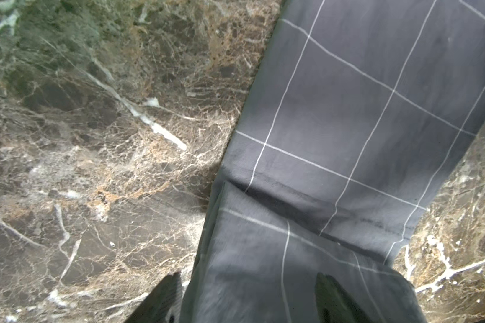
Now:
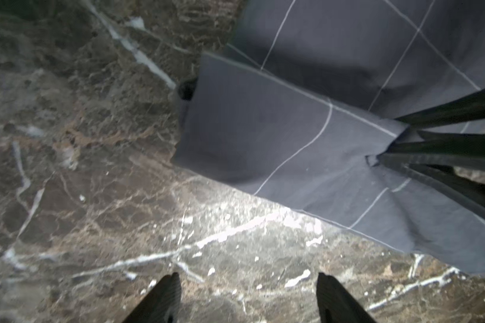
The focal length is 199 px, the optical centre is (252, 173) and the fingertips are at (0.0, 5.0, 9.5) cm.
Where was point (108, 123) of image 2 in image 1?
[132, 182]
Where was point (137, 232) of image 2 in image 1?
[159, 267]
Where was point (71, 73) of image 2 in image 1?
[101, 146]
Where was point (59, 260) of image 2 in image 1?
[94, 296]
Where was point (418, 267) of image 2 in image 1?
[410, 276]
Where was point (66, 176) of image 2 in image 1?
[99, 227]
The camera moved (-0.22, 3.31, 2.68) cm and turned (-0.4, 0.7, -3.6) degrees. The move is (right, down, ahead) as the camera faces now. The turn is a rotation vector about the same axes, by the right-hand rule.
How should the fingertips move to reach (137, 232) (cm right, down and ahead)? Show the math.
In image 1: (159, 267)
Lens distortion: small, but non-square pixels can throw off triangulation
Depth by eye: about 16.8 cm
Right of the camera: about -9.7 cm
Down from the camera: about 4.7 cm
Offset = (right, down, depth) - fingertips = (-9.7, 4.7, 16.8) - (0.0, 5.0, 9.5) = (-9.7, -0.3, 7.3) cm
Would the fingertips close on that exact spot? no
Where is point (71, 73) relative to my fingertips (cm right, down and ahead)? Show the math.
In image 1: (101, 146)
Lens distortion: small
With the camera's turn undone = (101, 146) rotated by (0.4, -0.7, 3.6) degrees = (99, 135)
Parallax in y = 135 - 73 = 62 px
Pixels from centre = 135 - 173 = -38 px
Depth = (focal length * move down - pixels from centre * move ahead) / parallax = (199 * 3.31 - (-38) * 2.68) / 62 = (658.69 - (-101.84)) / 62 = 760.53 / 62 = 12.3 cm
Right of the camera: about -11.2 cm
Down from the camera: about -5.8 cm
Offset = (right, down, depth) - fingertips = (-11.2, -5.8, 12.3) - (0.0, 5.0, 9.5) = (-11.2, -10.8, 2.8) cm
Would the fingertips close on that exact spot? no
